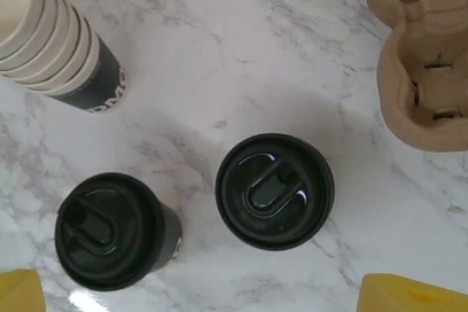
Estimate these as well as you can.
Let's figure out how wide the lid near 273,179 is. Use meters.
Answer: 0.088
the depth at the lid near 273,179 (meters)?
Answer: 0.331
What depth would a depth sensor at the camera report for the brown pulp cup carrier (meters)?
Answer: 0.380
